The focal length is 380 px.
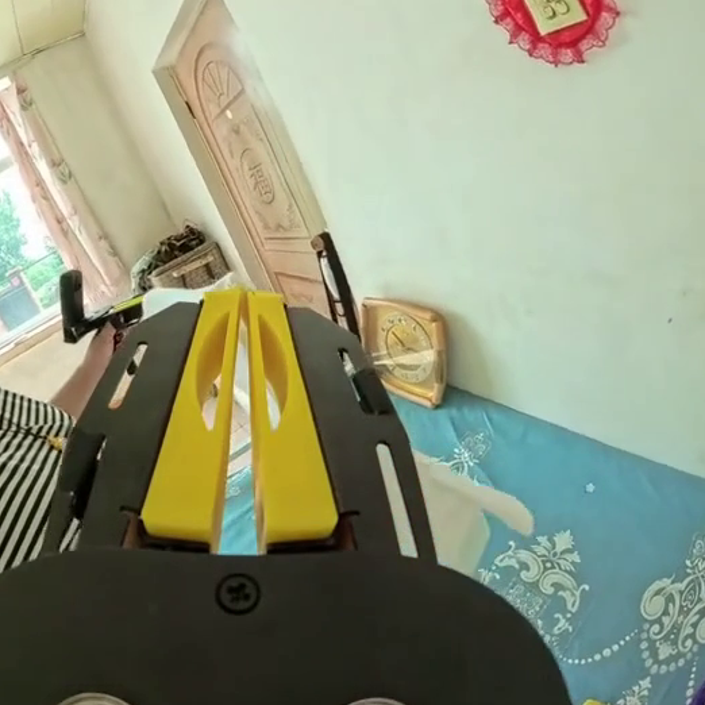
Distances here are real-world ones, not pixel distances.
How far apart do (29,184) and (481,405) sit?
3.219m

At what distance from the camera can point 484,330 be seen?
42.64 inches

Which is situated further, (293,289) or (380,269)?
(293,289)

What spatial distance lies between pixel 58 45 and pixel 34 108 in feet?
2.125

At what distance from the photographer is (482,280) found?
98.9 centimetres

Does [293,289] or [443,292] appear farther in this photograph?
[293,289]

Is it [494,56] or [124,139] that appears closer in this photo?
[494,56]

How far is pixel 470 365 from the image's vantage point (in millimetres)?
1208

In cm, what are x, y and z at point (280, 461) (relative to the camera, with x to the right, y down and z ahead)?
(-1.3, 2.1, 7.2)

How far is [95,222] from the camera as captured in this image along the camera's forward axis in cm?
232.6

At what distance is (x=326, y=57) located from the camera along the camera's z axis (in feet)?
2.807

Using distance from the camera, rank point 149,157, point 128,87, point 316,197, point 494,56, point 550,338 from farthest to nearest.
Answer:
point 149,157 > point 128,87 > point 316,197 > point 550,338 > point 494,56

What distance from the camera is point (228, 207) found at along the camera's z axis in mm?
2026

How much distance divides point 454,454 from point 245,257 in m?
1.689

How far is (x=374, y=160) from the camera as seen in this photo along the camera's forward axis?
3.267 ft

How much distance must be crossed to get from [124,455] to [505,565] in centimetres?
94.2

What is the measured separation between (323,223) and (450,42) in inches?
36.42

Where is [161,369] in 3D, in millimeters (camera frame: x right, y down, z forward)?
(-44, 5, 80)

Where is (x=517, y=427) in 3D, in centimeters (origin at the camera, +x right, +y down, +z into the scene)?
(49.3, 22.2, 109.2)

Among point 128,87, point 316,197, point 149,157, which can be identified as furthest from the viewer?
point 149,157

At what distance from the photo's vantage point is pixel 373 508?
0.229 ft

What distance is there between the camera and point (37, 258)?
219.7 centimetres

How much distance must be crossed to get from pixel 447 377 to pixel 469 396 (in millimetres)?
102
